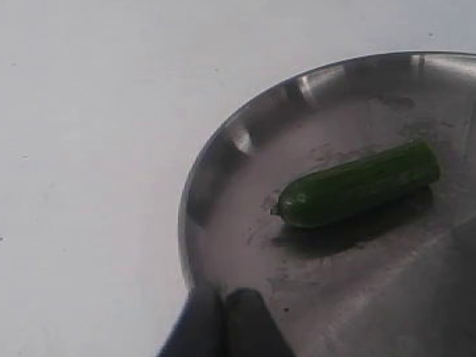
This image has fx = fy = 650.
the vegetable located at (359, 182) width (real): 2.6 centimetres
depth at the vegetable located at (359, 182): 30.6 centimetres
